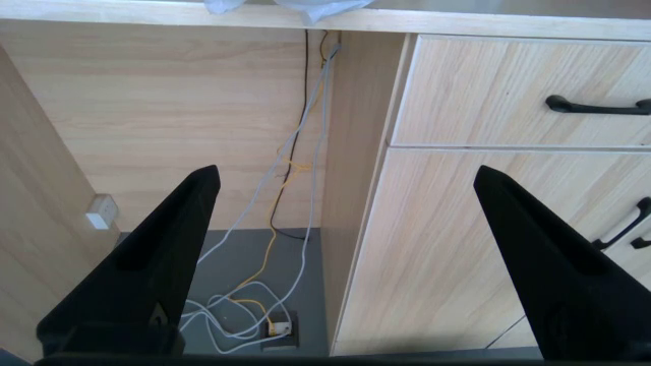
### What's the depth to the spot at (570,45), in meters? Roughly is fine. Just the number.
0.31

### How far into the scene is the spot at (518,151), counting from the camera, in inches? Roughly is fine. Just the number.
16

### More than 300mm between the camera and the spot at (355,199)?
yes

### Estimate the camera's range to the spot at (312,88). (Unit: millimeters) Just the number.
844

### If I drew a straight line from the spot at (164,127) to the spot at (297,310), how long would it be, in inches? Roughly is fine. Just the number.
26

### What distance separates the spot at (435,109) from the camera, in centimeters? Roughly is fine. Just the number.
34

